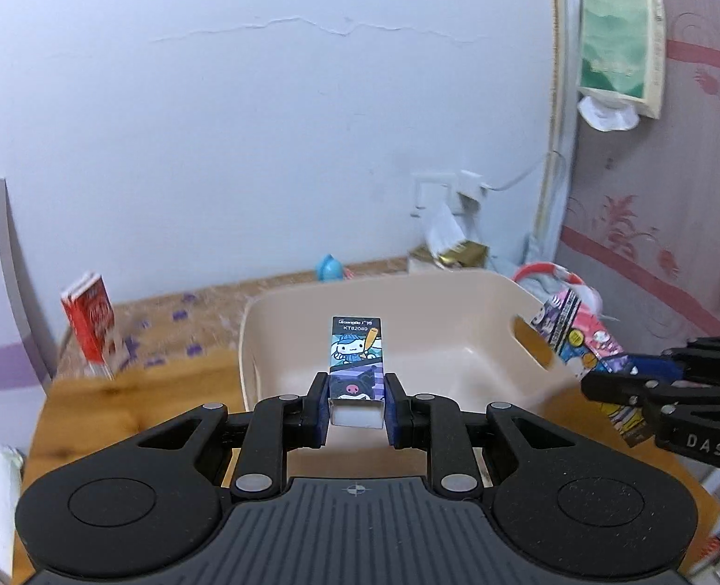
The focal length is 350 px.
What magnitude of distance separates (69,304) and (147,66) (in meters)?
0.376

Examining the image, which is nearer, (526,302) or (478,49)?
(526,302)

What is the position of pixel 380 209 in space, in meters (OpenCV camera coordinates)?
(0.039, -0.159, 0.658)

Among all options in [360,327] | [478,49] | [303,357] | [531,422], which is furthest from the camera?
[478,49]

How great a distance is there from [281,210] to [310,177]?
7.7 centimetres

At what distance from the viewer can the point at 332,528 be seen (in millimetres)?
48

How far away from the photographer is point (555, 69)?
623mm

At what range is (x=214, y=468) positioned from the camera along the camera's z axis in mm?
75

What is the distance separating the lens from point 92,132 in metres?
0.394

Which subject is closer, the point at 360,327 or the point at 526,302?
the point at 360,327

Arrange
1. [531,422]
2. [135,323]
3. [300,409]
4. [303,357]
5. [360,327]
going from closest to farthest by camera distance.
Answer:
1. [531,422]
2. [300,409]
3. [360,327]
4. [303,357]
5. [135,323]

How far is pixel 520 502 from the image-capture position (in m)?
0.051

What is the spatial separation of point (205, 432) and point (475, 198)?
67.0 centimetres

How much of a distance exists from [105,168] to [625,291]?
106.0 cm

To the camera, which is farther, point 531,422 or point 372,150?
point 372,150

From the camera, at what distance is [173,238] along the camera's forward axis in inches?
21.19

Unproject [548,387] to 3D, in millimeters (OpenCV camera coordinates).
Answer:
(199, 99, 319)

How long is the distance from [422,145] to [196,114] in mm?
413

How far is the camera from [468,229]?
75.1 centimetres

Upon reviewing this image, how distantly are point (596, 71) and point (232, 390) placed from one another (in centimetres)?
83.9

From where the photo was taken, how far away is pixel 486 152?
67.8cm

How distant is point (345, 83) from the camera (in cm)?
51.8

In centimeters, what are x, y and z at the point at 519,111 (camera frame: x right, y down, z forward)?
(36.1, -41.1, 65.4)
